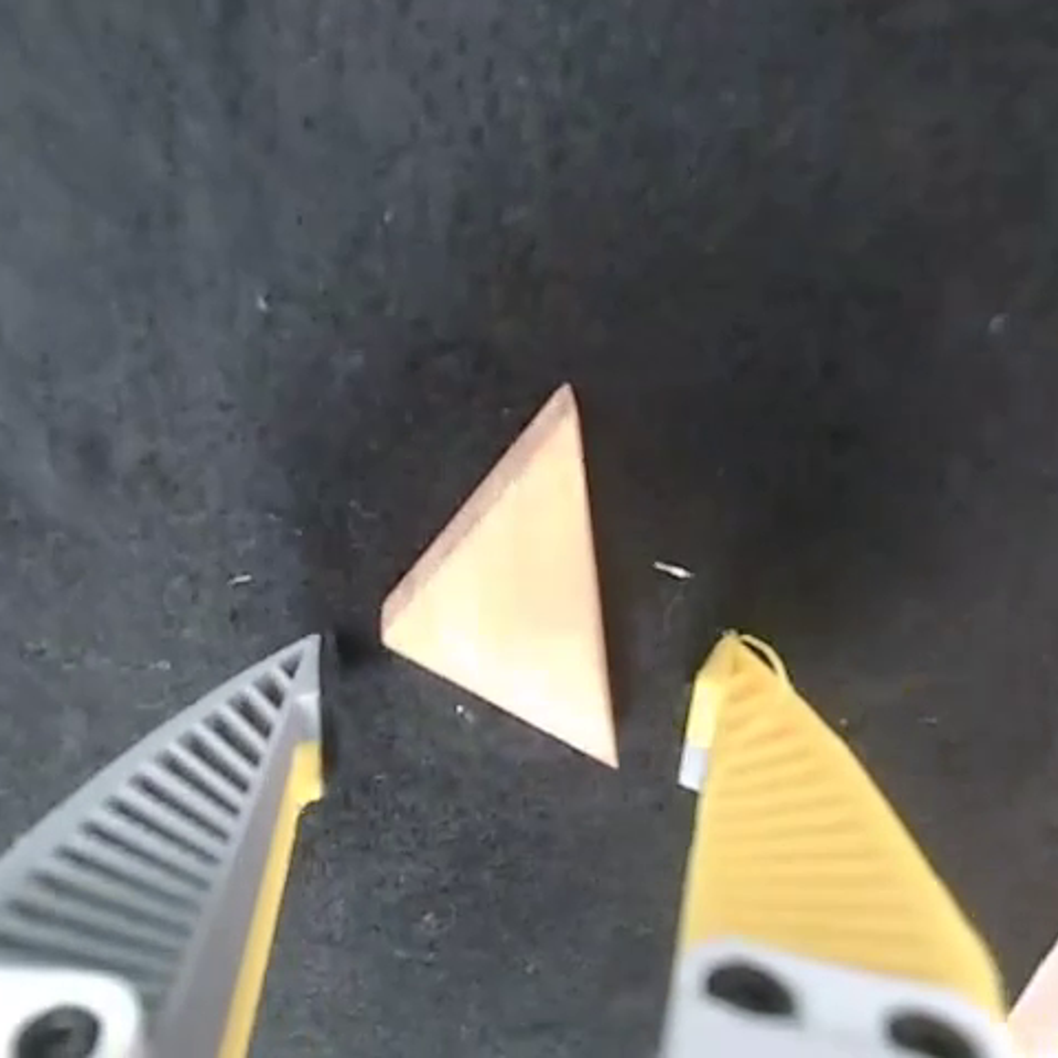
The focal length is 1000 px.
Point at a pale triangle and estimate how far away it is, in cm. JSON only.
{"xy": [519, 583], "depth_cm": 10.9}
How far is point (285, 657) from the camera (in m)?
0.116
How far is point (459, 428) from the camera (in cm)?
10.5
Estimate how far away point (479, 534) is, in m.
0.107
